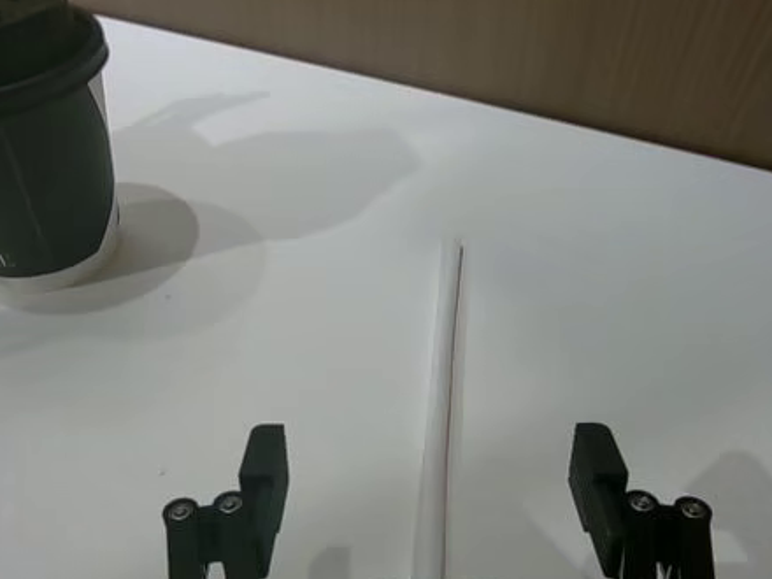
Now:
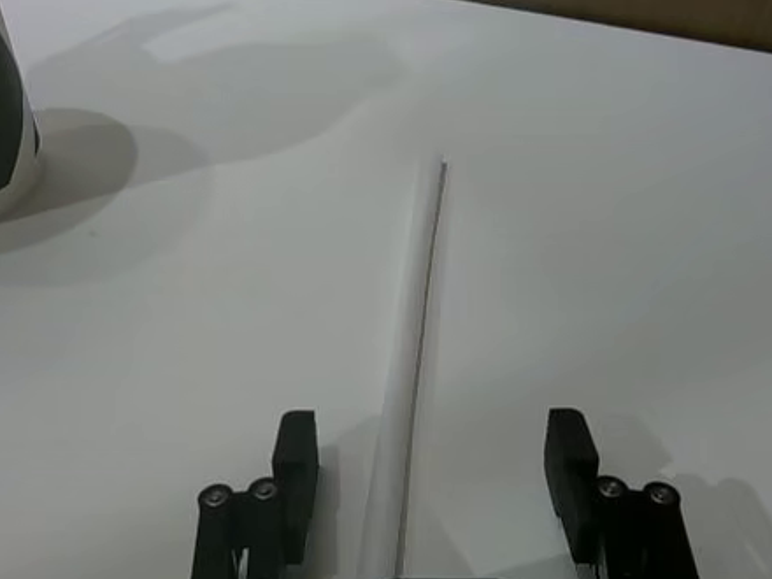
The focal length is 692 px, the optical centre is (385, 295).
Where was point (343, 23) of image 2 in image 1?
[368, 116]
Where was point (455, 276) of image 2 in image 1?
[475, 344]
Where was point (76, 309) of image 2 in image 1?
[159, 362]
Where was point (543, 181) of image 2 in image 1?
[544, 265]
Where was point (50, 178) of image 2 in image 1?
[126, 245]
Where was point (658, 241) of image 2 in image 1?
[640, 320]
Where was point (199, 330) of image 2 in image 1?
[265, 383]
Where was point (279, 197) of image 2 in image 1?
[325, 271]
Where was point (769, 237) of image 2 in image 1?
[729, 319]
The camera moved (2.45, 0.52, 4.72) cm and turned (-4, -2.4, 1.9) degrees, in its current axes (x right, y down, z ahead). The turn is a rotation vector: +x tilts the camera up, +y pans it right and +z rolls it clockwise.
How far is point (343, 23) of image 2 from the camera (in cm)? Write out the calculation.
Match in image 1: (368, 116)
Lens distortion: small
With the camera's turn undone = (368, 116) rotated by (4, 2.4, -1.9) degrees = (390, 64)
Shift in x = 390 − 343 = 47 px
Pixels from centre = 390 − 385 = 5 px
Depth = (focal length × move right − pixels from centre × move ahead) ÷ shift = (692 × 2.45 − 5 × 4.72) ÷ 47 = (1695.4 − 23.6) ÷ 47 = 1671.8 ÷ 47 = 35.6 cm
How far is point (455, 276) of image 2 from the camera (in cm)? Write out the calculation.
Match in image 1: (475, 344)
Lens distortion: small
With the camera's turn undone = (475, 344) rotated by (4, 2.4, -1.9) degrees = (505, 292)
Shift in x = 505 − 455 = 50 px
Pixels from centre = 505 − 385 = 120 px
Depth = (focal length × move right − pixels from centre × move ahead) ÷ shift = (692 × 2.45 − 120 × 4.72) ÷ 50 = (1695.4 − 566.4) ÷ 50 = 1129 ÷ 50 = 22.6 cm
